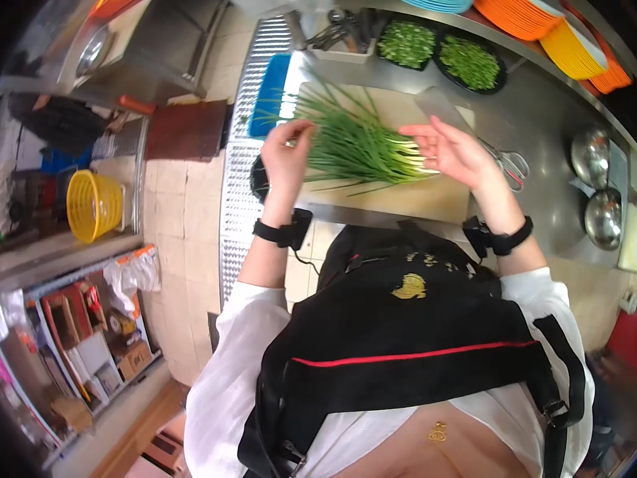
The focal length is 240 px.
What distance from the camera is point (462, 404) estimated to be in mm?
125

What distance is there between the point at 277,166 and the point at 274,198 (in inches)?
1.80

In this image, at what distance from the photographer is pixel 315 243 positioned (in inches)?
53.76

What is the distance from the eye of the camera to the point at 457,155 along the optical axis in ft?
0.935

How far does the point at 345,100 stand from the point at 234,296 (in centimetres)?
45.0

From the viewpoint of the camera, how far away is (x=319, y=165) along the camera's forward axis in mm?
520

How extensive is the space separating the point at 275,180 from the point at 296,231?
0.104 meters

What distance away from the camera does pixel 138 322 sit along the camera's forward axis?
1408mm

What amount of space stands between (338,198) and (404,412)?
1.516ft

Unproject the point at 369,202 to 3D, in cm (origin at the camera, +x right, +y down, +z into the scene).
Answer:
(11.0, -7.9, 51.8)

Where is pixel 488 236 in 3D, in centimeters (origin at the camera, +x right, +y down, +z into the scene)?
(25.4, -0.3, 30.1)

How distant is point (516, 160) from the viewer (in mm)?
453

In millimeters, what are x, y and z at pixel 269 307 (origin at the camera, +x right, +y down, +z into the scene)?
(-71, 98, 335)

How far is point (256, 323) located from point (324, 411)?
167 millimetres

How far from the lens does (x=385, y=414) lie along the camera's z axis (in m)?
0.136

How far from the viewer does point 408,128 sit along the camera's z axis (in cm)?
30.5

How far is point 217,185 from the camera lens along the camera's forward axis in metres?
1.354
